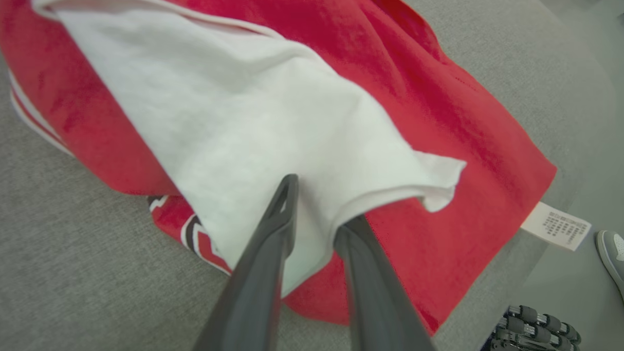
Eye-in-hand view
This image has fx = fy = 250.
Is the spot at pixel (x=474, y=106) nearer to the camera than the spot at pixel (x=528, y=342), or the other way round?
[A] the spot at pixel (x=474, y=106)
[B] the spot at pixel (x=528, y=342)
[A]
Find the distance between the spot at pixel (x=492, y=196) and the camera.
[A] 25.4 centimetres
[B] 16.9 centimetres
[B]
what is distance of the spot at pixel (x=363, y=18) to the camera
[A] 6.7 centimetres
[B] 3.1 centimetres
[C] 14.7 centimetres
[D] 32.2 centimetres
[C]
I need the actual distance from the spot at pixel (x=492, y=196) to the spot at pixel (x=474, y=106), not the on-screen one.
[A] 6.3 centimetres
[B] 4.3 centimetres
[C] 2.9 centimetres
[A]
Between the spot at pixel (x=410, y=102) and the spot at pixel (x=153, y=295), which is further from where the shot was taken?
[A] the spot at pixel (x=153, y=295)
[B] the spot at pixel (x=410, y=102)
[B]
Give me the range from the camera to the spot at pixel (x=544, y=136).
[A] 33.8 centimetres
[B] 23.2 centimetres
[B]
